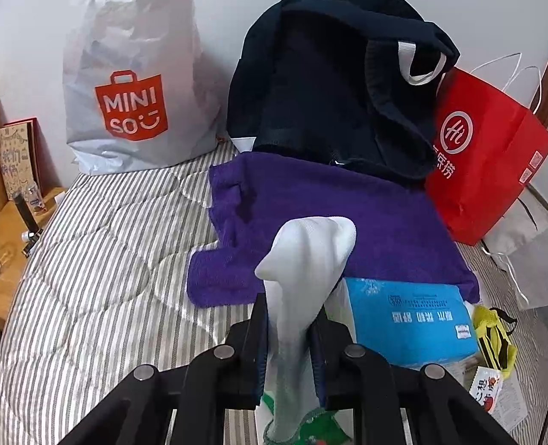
in the picture how much farther away pixel column 484, row 296 is than pixel column 109, row 333
In cm, please. Use a full sentence.

The front-to-back separation from pixel column 109, row 333 back to pixel column 484, row 296 is 11.7 cm.

in the picture how much farther away pixel column 91, row 129 is than pixel column 313, row 325
In cm, please. Use a full sentence.

The front-to-back separation from pixel column 313, row 325 back to pixel column 91, row 129 is 18.4 cm.

in the picture how much farther away pixel column 267, row 37 is than pixel column 68, row 216
In cm, please. Use a full sentence.

The front-to-back separation from pixel column 68, row 216 back to pixel column 267, row 37 is 5.6 cm.

Pixel column 68, row 216 to pixel column 91, row 129, how far? In cm, please. Use a full sentence.

Pixel column 68, row 216 and pixel column 91, row 129 sit about 12.0 cm from each other.

